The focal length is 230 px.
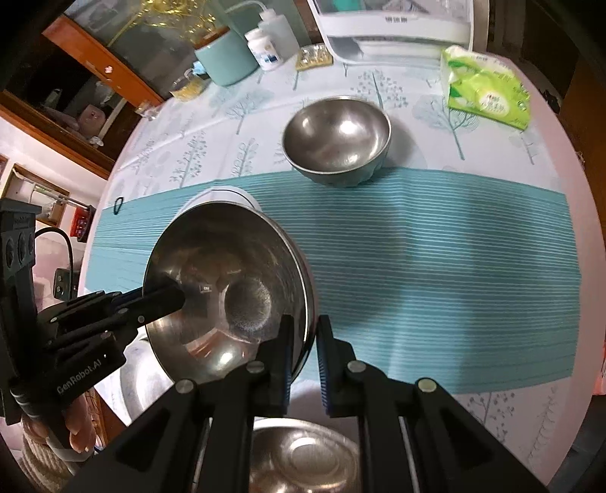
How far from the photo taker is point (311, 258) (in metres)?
0.232

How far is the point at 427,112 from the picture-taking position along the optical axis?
22.7 centimetres

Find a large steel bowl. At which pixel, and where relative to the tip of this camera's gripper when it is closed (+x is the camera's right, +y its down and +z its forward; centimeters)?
(227, 266), offset (-5.5, -3.3, 3.0)

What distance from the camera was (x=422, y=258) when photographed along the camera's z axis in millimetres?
196

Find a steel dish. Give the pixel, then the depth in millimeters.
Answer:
[303, 455], 182 millimeters

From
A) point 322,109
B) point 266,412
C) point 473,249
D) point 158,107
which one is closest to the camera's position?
point 266,412

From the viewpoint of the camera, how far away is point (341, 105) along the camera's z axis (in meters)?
0.204

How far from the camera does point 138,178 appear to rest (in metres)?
0.412

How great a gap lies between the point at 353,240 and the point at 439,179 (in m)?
0.119

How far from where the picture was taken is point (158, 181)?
37.0 cm

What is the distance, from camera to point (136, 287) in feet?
1.050

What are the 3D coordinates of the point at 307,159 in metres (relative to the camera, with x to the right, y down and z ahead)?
(0.004, -0.102, 0.216)

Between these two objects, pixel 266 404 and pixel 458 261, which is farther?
pixel 458 261

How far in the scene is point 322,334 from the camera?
9.9cm

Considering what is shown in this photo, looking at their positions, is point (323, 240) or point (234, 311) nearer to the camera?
point (234, 311)

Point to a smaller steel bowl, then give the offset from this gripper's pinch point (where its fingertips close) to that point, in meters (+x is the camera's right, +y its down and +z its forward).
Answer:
(337, 138), offset (0.035, -0.166, 0.090)

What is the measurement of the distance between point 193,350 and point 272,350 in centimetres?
9.2

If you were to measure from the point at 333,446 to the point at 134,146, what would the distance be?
2.701 ft

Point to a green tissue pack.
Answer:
(485,89)

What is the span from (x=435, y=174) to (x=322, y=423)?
0.283m

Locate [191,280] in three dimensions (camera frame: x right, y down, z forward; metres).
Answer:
(-0.082, 0.014, 0.155)
